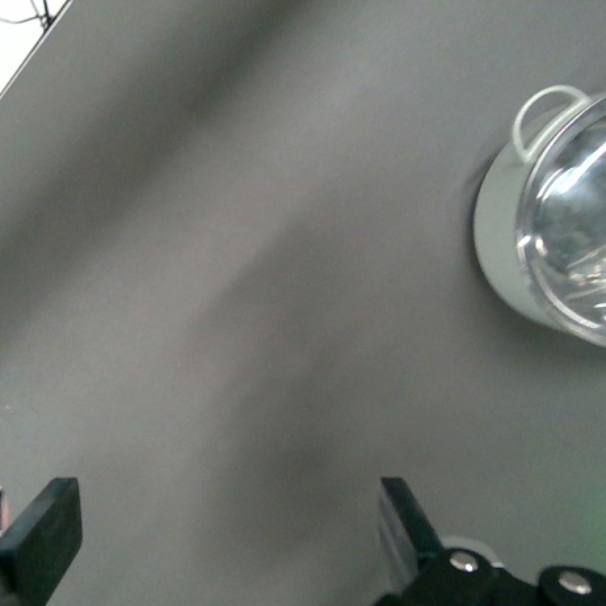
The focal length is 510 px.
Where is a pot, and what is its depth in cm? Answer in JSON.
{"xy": [571, 217], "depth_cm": 55.6}
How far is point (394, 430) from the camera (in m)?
0.644
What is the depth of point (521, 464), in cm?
64.0
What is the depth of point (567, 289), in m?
0.539
